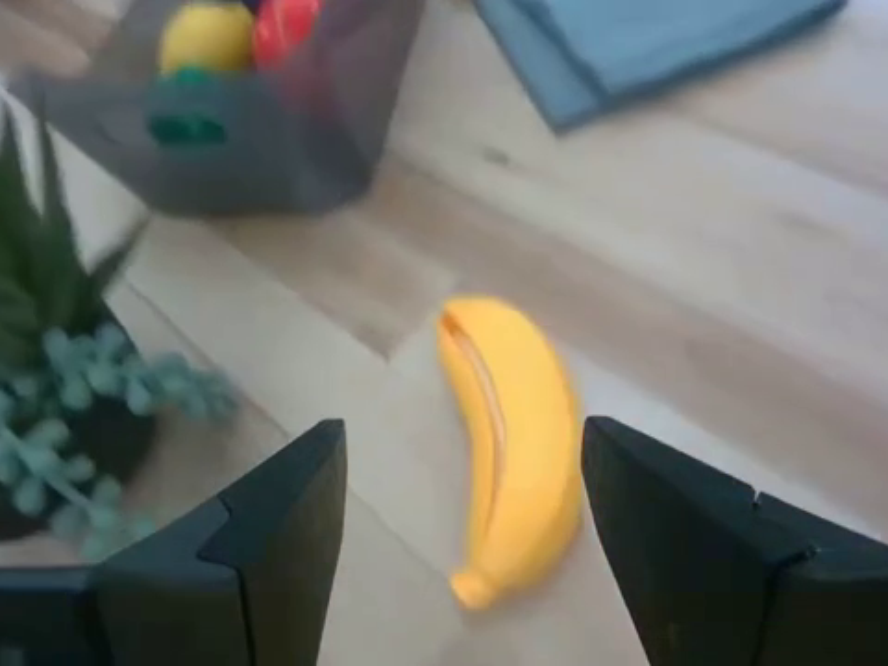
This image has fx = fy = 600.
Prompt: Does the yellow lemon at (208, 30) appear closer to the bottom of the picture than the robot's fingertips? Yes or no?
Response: No.

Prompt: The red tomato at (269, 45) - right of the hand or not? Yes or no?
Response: no

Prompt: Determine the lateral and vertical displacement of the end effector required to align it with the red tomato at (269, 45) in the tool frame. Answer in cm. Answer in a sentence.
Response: The sideways and vertical offset from the gripper's axis to the red tomato at (269, 45) is 7.3cm left and 8.3cm up.

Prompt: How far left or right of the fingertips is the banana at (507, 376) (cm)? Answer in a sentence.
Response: The left/right gap between the gripper fingers and the banana at (507, 376) measures 1.9cm right.

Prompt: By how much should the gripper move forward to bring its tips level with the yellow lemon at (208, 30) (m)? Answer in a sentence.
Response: To be level with the yellow lemon at (208, 30), the gripper must still advance 0.235m.

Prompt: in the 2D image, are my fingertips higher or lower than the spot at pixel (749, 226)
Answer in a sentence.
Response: The fingertips are lower in the 2D image.

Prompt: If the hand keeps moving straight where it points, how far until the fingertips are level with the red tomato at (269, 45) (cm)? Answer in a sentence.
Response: Ignoring sideways offset, the red tomato at (269, 45) is ahead of the fingertips along the gripper's pointing direction by 19.5cm.

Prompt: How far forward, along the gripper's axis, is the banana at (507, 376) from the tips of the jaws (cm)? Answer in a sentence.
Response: Counting only the direction the gripper points, the banana at (507, 376) is ahead of the jaw tips by 7.0cm.

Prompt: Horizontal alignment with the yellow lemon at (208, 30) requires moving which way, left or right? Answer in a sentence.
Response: To reach the yellow lemon at (208, 30), the hand has to go left.

